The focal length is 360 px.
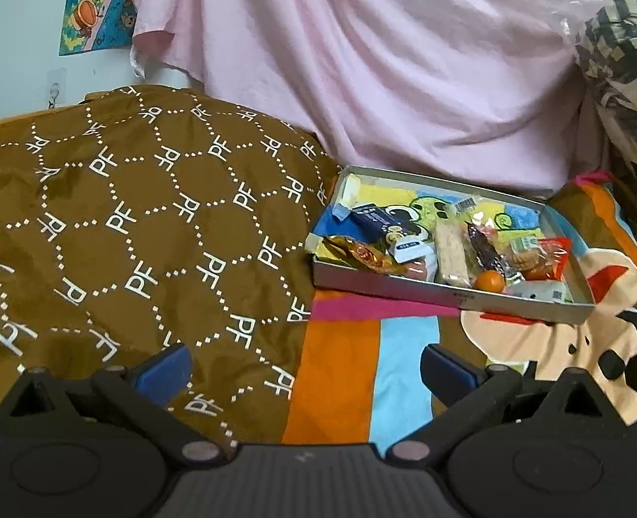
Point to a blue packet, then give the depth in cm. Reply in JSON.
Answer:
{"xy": [370, 220], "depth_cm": 46.8}

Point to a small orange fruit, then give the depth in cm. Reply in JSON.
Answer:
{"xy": [489, 281], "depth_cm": 36.2}

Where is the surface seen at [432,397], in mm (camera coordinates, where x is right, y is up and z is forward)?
(111, -133, 316)

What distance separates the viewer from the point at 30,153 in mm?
288

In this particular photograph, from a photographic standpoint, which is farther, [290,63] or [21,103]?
[21,103]

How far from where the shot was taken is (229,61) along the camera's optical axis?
520 millimetres

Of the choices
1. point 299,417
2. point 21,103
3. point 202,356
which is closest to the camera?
point 299,417

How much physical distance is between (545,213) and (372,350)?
1.354 feet

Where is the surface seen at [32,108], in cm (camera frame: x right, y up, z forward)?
(-68.4, 36.5, 60.0)

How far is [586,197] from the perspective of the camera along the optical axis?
489 mm

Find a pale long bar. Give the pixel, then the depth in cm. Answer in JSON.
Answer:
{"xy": [450, 251], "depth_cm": 41.3}

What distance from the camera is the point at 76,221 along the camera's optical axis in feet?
0.942

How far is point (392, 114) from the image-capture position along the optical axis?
56.3cm

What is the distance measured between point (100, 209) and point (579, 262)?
0.620 metres

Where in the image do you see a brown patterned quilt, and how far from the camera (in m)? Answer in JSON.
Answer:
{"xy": [84, 238], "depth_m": 0.286}

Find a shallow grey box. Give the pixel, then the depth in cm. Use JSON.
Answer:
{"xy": [448, 299], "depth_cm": 37.5}

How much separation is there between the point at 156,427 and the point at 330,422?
0.792 feet

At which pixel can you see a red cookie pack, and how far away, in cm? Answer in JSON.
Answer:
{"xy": [541, 257], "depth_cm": 39.1}

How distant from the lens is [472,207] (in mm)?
436

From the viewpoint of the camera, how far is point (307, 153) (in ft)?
1.694

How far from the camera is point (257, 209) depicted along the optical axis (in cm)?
41.5

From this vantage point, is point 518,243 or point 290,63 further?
point 290,63

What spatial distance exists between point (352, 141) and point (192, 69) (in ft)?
1.082
